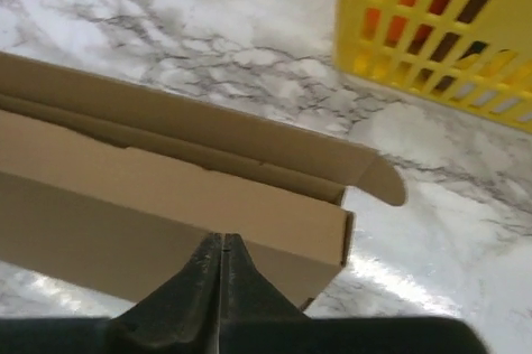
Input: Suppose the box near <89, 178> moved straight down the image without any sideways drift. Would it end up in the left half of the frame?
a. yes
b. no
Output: a. yes
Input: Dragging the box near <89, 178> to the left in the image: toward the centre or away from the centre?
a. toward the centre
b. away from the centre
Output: b. away from the centre
